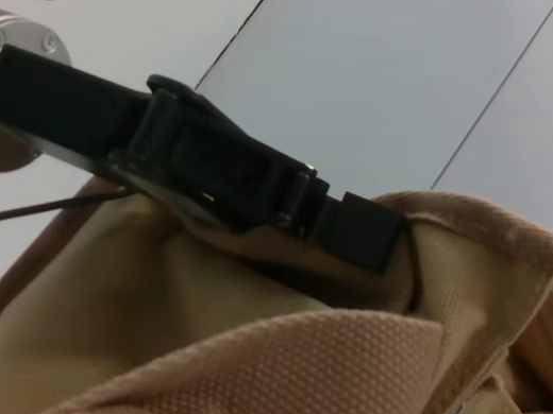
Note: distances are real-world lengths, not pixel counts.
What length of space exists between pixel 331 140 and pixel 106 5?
1.065 ft

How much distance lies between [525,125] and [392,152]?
13.5 centimetres

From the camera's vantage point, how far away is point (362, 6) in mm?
800

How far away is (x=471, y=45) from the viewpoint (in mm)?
702

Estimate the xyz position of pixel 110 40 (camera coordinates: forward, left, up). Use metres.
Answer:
(0.815, 0.208, 0.208)

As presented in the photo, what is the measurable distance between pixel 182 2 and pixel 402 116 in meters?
0.349

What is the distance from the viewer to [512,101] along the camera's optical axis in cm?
65.3

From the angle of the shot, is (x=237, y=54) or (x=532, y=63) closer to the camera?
(x=532, y=63)

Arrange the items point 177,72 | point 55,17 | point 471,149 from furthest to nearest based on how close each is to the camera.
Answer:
point 177,72, point 55,17, point 471,149

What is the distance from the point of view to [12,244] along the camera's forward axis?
83.4 cm

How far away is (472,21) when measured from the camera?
71.4cm

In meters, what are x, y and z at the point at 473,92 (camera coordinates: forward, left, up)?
(0.676, -0.208, 0.121)

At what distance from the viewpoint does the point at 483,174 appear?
24.88 inches

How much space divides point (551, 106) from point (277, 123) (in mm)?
312

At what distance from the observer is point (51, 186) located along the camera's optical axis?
83.7 cm

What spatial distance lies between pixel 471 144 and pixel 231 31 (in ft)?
1.369

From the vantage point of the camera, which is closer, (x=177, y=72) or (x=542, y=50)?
(x=542, y=50)

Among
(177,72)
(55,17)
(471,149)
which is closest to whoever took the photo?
(471,149)

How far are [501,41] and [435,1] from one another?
0.341 feet

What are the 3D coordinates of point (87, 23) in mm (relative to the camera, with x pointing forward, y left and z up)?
(791, 228, 222)

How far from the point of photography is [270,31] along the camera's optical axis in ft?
2.832

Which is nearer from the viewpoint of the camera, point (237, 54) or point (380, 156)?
point (380, 156)

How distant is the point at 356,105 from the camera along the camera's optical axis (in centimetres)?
73.9
